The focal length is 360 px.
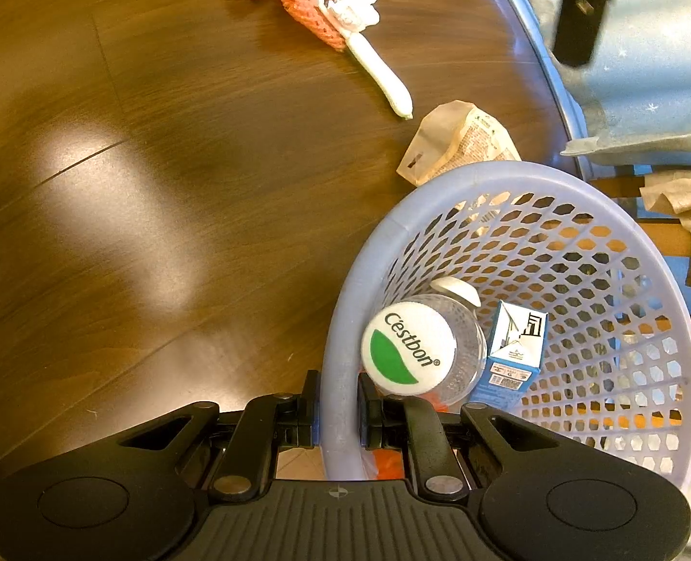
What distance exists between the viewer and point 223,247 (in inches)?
9.41

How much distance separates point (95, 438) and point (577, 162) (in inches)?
36.06

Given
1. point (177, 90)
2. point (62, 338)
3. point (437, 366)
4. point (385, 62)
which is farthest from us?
point (385, 62)

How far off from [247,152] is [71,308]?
166 millimetres

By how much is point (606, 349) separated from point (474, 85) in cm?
39.9

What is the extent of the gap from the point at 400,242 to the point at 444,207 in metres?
0.027

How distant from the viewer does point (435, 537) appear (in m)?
0.042

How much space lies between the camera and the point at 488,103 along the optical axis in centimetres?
44.7

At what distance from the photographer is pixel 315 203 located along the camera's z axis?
282mm

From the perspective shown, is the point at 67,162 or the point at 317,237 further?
the point at 317,237

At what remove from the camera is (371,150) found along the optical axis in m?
0.318

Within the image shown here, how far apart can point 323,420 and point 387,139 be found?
0.296 meters

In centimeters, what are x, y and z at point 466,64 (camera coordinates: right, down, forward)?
(17.2, -30.7, 42.4)

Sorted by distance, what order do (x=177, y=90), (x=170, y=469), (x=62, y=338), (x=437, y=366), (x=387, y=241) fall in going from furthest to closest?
(x=177, y=90) > (x=62, y=338) > (x=387, y=241) > (x=437, y=366) > (x=170, y=469)

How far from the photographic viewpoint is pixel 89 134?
0.184m

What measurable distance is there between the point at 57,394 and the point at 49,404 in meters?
0.010

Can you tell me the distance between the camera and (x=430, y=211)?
126 mm

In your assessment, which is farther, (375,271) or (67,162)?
(67,162)

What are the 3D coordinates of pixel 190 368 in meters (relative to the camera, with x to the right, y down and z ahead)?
(-0.104, 0.058, 0.222)

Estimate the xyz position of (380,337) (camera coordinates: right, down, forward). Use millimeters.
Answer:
(10, 16, 100)

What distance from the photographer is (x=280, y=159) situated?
266 mm

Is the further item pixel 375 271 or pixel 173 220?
pixel 173 220

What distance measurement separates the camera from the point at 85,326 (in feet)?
0.601
